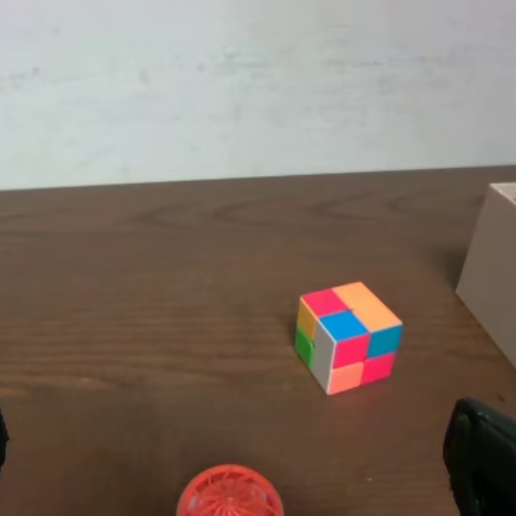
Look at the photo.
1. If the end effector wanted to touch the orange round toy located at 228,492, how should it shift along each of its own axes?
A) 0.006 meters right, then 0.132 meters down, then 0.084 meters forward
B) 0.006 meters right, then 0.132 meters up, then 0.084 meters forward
A
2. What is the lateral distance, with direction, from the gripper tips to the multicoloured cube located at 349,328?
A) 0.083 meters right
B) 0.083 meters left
A
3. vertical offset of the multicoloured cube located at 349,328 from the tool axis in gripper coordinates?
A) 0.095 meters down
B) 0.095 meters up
A
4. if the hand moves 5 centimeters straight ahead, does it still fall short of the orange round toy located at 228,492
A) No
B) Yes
B
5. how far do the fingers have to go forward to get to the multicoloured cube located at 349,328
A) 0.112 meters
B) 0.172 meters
B
